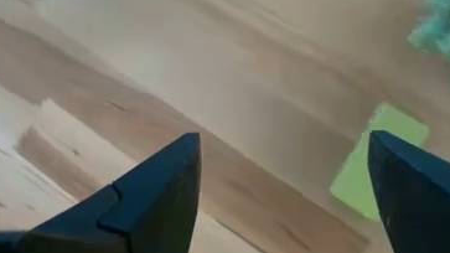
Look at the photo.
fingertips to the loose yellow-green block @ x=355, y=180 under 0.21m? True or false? true
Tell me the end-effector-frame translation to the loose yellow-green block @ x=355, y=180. right by 0.048m, down by 0.078m, forward by 0.097m
